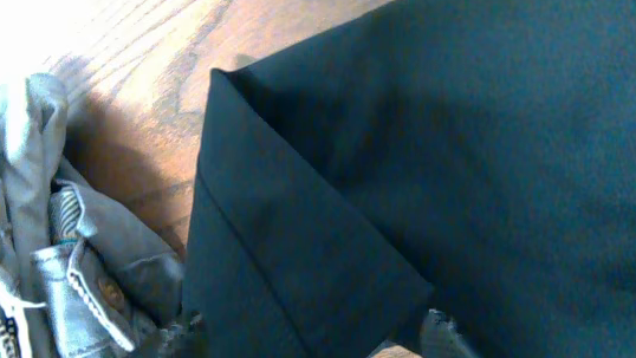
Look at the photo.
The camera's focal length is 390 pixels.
Find the distance between pixel (466, 352) and pixel (387, 245). Report lengths in cm. No need to be exact. Say it as you would aloud. -> six centimetres
Out of pixel (403, 105) and pixel (176, 346), which is closer in? -> pixel (176, 346)
How far does pixel (466, 352) lie from the point of view of this shot, in cm? No need to be exact. Say it as you would aloud. -> seven centimetres
I need to know: is pixel (12, 273) over 19 centimetres from the camera? (yes/no) -> no
Find the real distance, not the image one, between pixel (387, 260) and pixel (403, 105). Report lengths in cm. No need to be exact. Say it as you would aloud. -> five centimetres
Give the depth of pixel (387, 245) relative to the camera. Report lengths in cm. No need to be exact. Say it as you would aloud. -> thirteen centimetres
What's the range from the camera to pixel (106, 246), in cm? No need to be exact. Say it as you would aloud. -> fifteen centimetres
